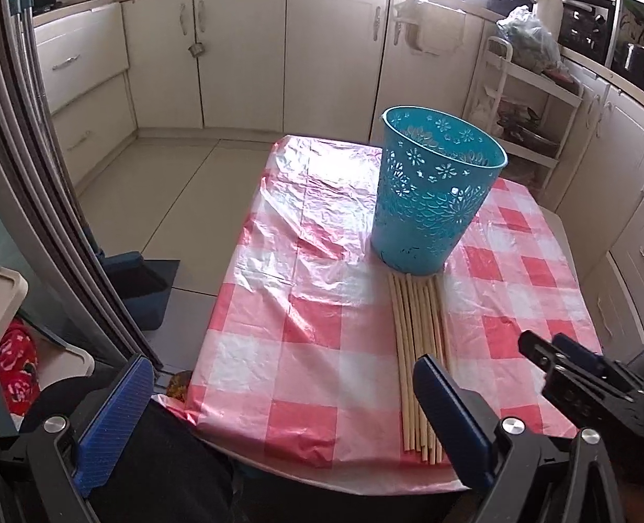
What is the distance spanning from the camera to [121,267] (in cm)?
57.0

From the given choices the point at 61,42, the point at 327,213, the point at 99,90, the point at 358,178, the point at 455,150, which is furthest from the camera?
the point at 99,90

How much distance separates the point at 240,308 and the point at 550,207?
1.27 m

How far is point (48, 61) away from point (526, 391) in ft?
4.50

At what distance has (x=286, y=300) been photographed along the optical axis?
320 mm

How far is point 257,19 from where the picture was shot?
37.21 inches

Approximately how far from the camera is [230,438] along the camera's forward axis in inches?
8.61

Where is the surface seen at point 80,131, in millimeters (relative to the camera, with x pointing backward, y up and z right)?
(-915, 520, -919)

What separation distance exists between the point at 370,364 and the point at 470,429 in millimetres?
217

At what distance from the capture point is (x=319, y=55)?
3.460 feet

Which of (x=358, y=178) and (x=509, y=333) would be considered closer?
(x=509, y=333)

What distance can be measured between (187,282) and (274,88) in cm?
85.7

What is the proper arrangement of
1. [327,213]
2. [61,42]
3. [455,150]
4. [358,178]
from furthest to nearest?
[61,42] → [358,178] → [327,213] → [455,150]

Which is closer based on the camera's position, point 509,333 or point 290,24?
point 509,333

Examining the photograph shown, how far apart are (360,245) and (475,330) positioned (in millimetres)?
171

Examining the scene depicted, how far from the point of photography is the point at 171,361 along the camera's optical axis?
68.3cm

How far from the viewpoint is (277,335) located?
0.29 metres

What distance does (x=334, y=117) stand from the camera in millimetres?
1256

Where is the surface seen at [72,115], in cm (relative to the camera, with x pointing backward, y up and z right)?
(-84.0, 56.1, -90.4)

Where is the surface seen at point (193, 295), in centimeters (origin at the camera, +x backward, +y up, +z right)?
(-81.4, -9.2, -34.4)

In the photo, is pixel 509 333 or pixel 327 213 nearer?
pixel 509 333

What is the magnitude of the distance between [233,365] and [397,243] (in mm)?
210

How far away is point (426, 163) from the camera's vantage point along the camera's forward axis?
0.26m
